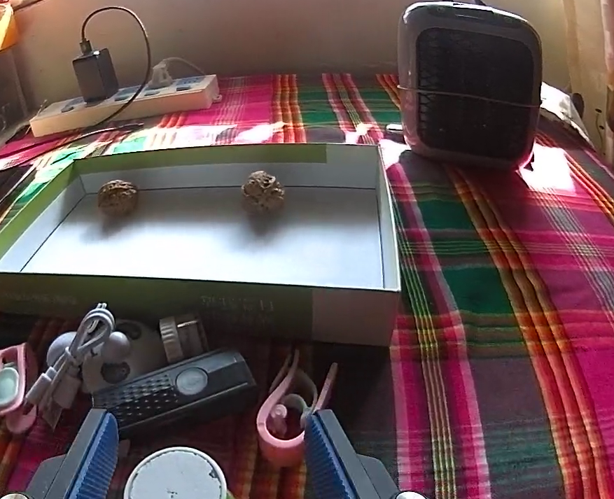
- Pick the farther one: point 8,453 or point 264,65.
= point 264,65
- Point 464,291 and point 133,301: which of them is farther from the lens?
= point 464,291
- How far off is point 562,378 from whoever took this picture (cm)? Number only.
= 18.1
- How far is point 562,378 away from point 372,334 (cm)? Number only.
= 10.3
